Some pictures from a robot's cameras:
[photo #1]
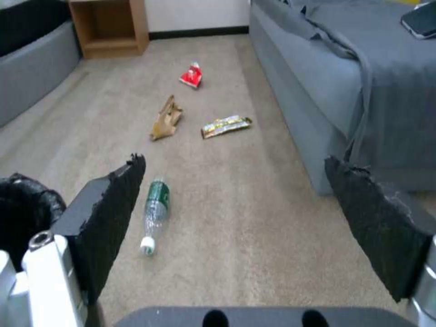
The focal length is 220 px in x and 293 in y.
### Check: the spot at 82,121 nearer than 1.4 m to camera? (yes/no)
yes

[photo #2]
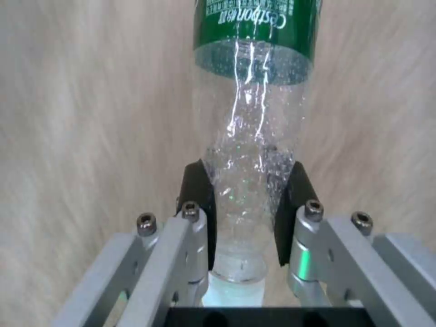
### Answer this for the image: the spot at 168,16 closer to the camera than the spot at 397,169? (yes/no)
no

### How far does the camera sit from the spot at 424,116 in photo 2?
0.253 m

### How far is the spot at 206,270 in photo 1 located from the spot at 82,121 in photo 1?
0.814 m

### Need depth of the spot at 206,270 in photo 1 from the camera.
0.514 m

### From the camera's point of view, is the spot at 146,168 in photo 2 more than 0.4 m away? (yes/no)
no

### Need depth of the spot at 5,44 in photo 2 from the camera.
0.278 m

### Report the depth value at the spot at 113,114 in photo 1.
1.021 m

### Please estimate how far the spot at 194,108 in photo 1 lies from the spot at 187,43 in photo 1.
0.870 m

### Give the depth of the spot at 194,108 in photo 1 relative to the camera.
1.028 m

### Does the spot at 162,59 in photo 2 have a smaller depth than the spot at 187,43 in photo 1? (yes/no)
yes

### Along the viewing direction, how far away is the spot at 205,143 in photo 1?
0.843 m

